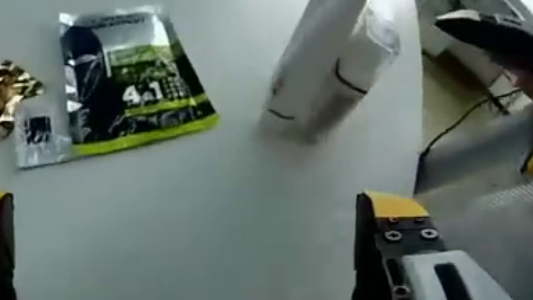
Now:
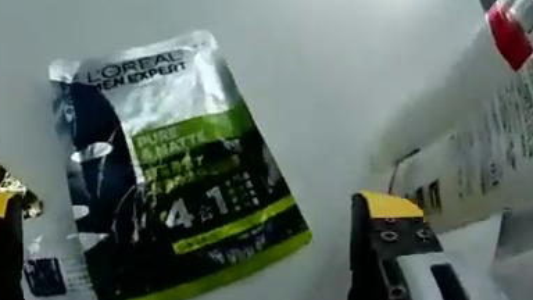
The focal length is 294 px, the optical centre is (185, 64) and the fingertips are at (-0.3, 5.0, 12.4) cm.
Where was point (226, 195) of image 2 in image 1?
[162, 87]
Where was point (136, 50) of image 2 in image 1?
[116, 11]
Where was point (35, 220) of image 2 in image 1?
[40, 95]
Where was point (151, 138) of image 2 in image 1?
[120, 54]
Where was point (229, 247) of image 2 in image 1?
[161, 116]
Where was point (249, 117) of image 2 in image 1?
[181, 50]
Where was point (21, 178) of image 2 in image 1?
[33, 75]
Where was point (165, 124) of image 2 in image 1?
[129, 47]
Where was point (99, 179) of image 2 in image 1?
[84, 73]
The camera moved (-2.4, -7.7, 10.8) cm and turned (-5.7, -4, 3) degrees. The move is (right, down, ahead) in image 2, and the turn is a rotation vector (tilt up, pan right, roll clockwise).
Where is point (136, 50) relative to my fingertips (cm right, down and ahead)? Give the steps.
Match in image 1: (116, 11)
Lens distortion: small
Without the rotation = (116, 11) rotated by (5.7, 4, -3) degrees = (133, -16)
Parallax in y = -16 - 50 = -66 px
Pixels from centre = -16 - 64 = -80 px
Depth = (focal length * move down - pixels from centre * move ahead) / parallax = (294 * (-7.7) - (-80) * 10.8) / (-66) = (-2263.8 - (-864)) / (-66) = -1399.8 / (-66) = 21.2 cm
Right of the camera = (x - centre x) * depth / focal length = (136 - 185) * 21.2 / 294 = -3.5 cm
Down from the camera = (y - centre y) * depth / focal length = (50 - 64) * 21.2 / 294 = -1.0 cm
Offset = (right, down, depth) - fingertips = (-3.5, -1.0, 21.2) - (-0.3, 5.0, 12.4) = (-3.2, -6.0, 8.8) cm
Between the fingers? no
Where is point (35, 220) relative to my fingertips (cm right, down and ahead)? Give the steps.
Match in image 1: (40, 95)
Lens distortion: too large to triangulate
Depth ~ 13.2 cm
Right of the camera ~ -8.4 cm
Down from the camera ~ 8.7 cm
Offset = (right, down, depth) - fingertips = (-8.4, 8.7, 13.2) - (-0.3, 5.0, 12.4) = (-8.1, 3.7, 0.8) cm
Between the fingers? no
